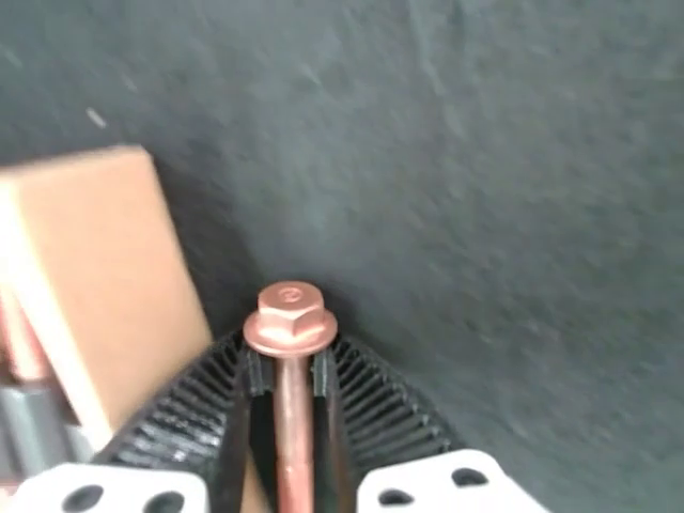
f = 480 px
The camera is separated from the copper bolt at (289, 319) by 10.7 centimeters.
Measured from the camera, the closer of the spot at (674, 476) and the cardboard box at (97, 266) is the cardboard box at (97, 266).
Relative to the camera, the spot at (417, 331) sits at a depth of 11.9 centimeters.
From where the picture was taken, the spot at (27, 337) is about 11.3 centimeters away.
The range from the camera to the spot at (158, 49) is 10.1 centimeters.
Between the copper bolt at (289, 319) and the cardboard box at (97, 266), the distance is 4.1 centimeters.
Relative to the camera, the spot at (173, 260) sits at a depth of 11.8 centimeters.
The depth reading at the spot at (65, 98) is 10.8 centimeters.
